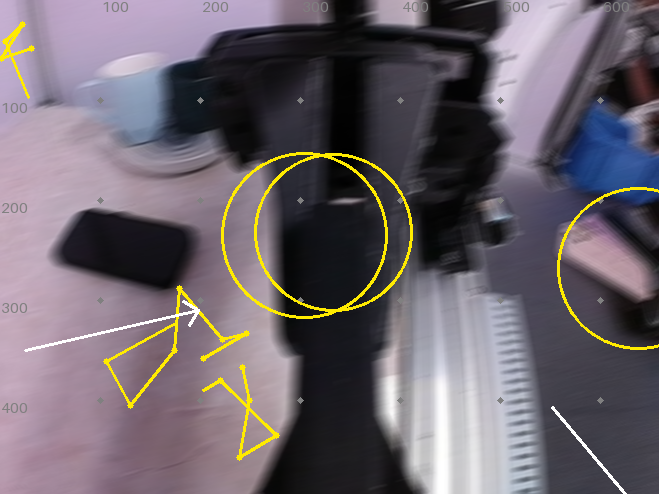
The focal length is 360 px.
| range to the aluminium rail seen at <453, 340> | 329 millimetres |
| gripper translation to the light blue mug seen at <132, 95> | left: 245 millimetres, then up: 91 millimetres, then forward: 360 millimetres |
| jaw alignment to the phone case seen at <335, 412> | left: 1 millimetre, then up: 49 millimetres |
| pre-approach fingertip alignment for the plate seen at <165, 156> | left: 215 millimetres, then up: 4 millimetres |
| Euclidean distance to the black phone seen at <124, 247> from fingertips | 321 millimetres |
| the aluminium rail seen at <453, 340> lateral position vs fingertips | right: 118 millimetres |
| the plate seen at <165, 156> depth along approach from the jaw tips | 379 millimetres |
